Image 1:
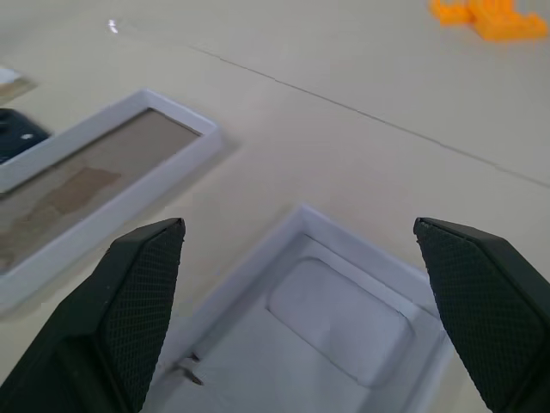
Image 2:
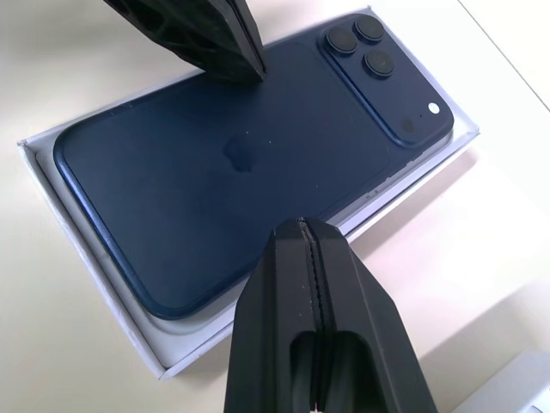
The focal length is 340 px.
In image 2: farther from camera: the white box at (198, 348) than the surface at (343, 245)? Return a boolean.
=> true
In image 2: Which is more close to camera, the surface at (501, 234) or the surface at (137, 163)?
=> the surface at (137, 163)
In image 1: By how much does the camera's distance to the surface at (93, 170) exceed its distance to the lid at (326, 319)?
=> 7.0 cm
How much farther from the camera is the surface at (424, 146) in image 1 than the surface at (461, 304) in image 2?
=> 8.7 cm
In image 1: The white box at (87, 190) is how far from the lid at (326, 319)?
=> 17.3 cm
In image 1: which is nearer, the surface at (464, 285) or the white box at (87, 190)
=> the surface at (464, 285)
